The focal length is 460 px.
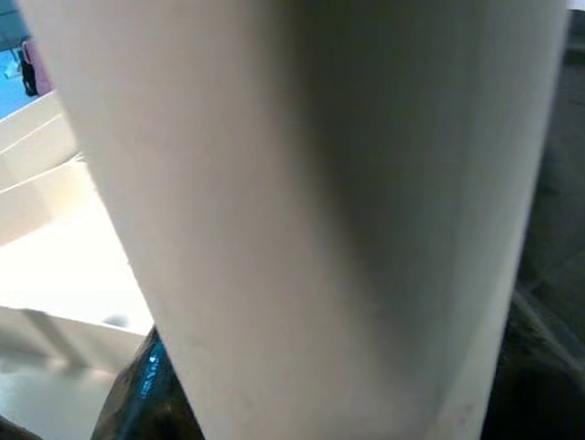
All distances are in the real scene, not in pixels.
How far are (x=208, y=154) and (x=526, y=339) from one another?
0.052 m

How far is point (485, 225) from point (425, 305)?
1.3 centimetres

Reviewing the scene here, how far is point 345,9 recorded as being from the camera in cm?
4.7

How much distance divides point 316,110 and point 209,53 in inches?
0.52

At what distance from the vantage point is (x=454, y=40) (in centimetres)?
5.0

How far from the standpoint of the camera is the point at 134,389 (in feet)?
0.206

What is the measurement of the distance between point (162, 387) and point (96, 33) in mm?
46

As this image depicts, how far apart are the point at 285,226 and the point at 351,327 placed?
1.7 centimetres

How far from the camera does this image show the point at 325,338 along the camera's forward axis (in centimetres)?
6.1

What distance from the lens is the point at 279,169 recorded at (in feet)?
0.169

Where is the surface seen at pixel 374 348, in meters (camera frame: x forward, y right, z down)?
(0.062, 0.011, 0.017)

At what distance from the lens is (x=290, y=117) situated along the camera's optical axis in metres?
0.050

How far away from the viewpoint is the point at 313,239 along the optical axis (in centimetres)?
5.4

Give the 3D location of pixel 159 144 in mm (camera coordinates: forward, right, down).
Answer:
(53, -16, -9)

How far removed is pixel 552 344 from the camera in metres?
0.065

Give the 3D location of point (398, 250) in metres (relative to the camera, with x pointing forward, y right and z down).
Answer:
(0.055, 0.013, 0.004)

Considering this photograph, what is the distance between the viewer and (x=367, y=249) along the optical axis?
0.180 ft

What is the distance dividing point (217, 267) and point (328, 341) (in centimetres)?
1.8
